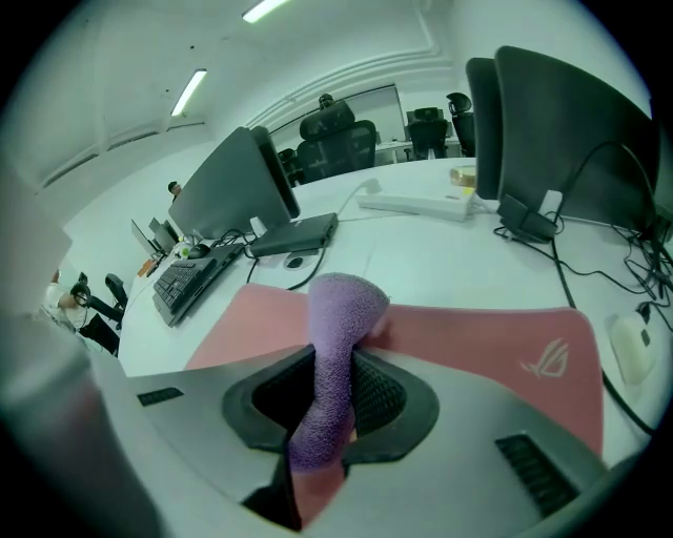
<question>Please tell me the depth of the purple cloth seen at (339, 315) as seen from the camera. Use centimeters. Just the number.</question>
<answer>9.8</answer>
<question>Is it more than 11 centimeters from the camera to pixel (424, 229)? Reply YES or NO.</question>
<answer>YES</answer>
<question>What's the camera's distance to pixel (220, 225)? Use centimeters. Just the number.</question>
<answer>47.3</answer>
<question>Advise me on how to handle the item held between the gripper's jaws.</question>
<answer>Keep a gentle but steady grip around its narrow middle, since it looks soft and could slip or deform.</answer>
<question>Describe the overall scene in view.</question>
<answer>A gripper is holding a soft purple item over a white desk in an office. Monitors, a black keyboard, cables and a white mouse are spread around the desk. Office chairs and a couple of people can be seen in the background.</answer>
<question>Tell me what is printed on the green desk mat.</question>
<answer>The desk mat is pinkish red rather than green, and it has a pale ROG-style eye logo on it.</answer>
